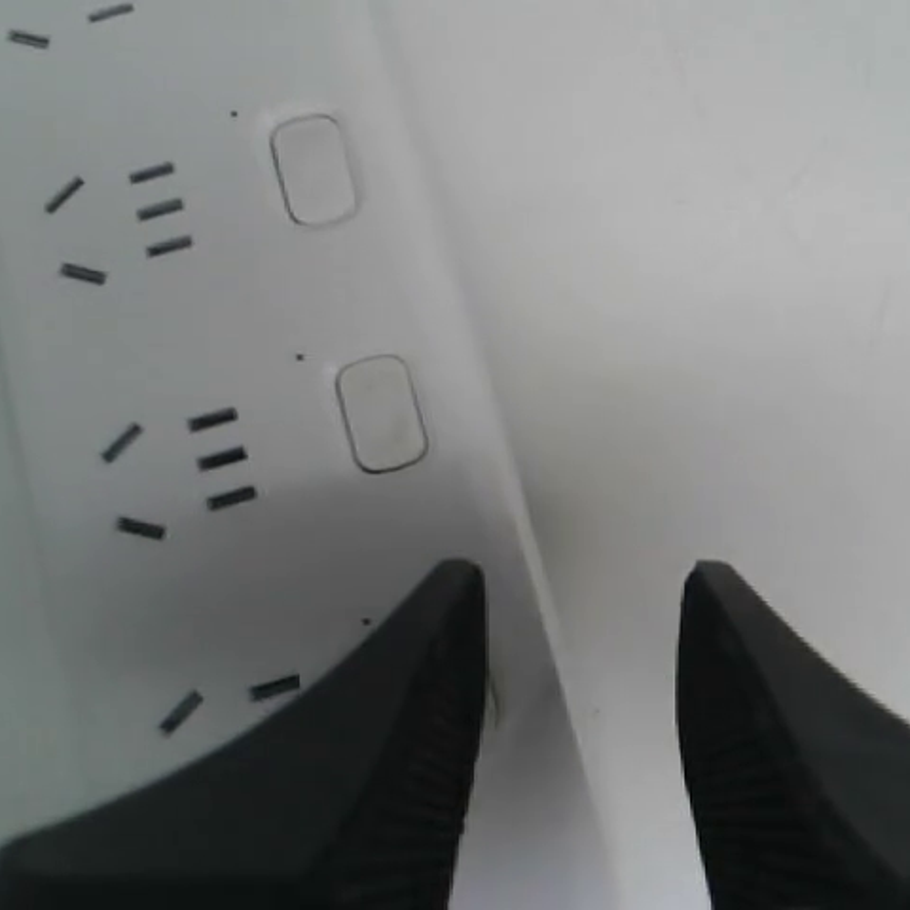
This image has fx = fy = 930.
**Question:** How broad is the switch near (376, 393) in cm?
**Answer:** 1.2 cm

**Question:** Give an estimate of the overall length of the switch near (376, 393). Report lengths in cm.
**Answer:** 1.8 cm

